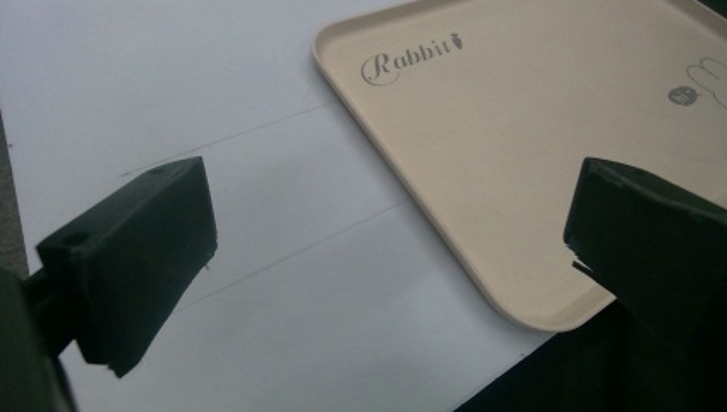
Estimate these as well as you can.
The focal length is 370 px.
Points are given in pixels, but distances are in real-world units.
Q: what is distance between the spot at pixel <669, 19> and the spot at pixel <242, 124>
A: 0.416 m
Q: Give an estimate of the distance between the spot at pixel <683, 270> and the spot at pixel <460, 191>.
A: 0.175 m
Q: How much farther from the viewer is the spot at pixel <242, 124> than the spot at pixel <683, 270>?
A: 0.183 m
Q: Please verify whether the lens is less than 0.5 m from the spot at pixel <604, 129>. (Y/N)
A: Y
